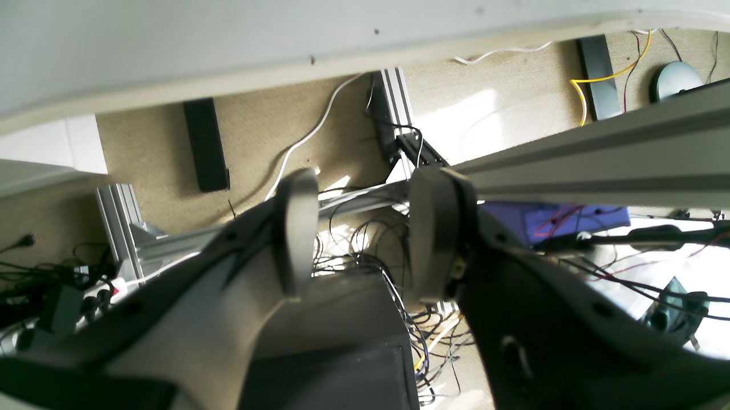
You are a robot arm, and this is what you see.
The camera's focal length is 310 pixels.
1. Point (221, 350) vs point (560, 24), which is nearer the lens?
point (221, 350)
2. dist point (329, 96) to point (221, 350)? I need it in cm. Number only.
93.1
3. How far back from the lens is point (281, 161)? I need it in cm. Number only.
92.1
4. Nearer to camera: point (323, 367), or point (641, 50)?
point (323, 367)
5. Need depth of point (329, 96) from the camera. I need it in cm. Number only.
92.2
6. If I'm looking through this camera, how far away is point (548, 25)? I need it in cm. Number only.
16.2
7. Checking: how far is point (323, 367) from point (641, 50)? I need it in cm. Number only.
139.5
